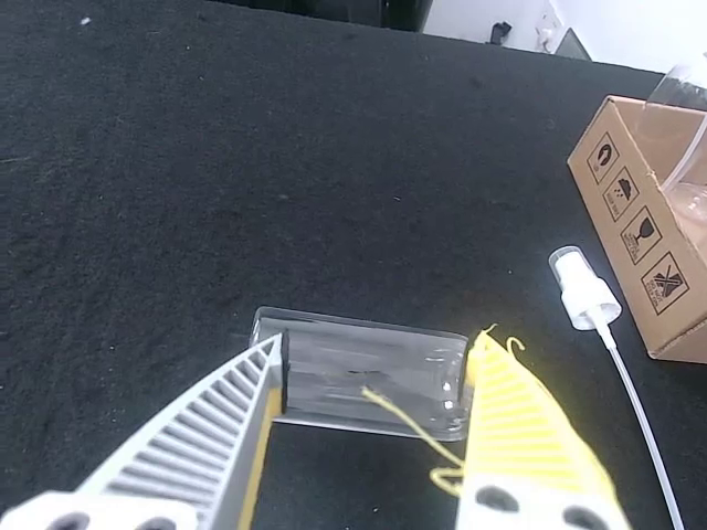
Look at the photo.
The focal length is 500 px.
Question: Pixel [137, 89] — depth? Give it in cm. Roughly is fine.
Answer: About 31 centimetres

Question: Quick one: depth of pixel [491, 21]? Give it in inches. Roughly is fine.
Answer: About 54 inches

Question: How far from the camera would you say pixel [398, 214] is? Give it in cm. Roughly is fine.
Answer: About 29 centimetres

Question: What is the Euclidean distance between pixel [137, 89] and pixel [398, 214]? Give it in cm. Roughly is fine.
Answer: About 18 centimetres

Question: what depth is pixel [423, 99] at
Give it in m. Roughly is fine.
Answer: About 0.37 metres

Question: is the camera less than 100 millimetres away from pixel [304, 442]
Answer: No

